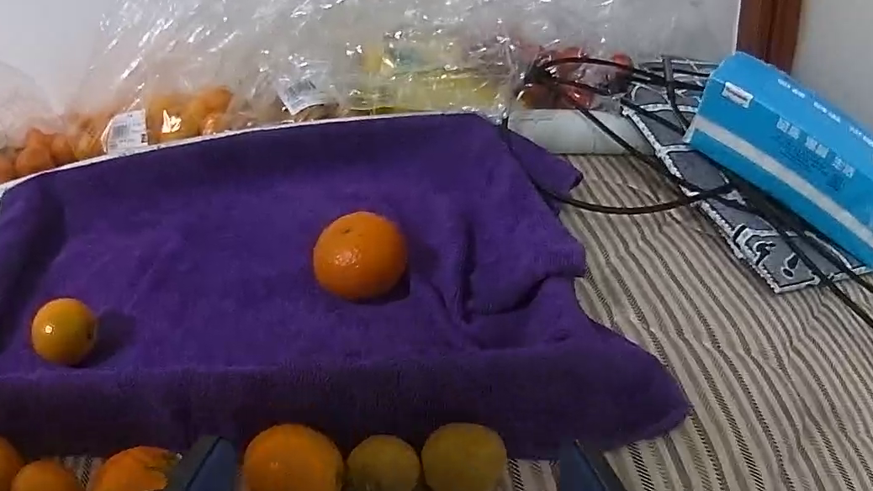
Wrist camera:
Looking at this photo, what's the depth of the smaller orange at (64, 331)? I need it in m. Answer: 0.208 metres
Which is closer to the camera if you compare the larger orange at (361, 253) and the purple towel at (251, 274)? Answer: The larger orange
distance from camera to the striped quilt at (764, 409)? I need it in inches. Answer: 7.1 inches
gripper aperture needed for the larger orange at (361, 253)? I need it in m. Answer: 0.044 metres
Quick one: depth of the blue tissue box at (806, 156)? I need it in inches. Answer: 8.7 inches
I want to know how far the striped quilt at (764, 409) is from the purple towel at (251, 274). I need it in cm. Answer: 25.5 centimetres
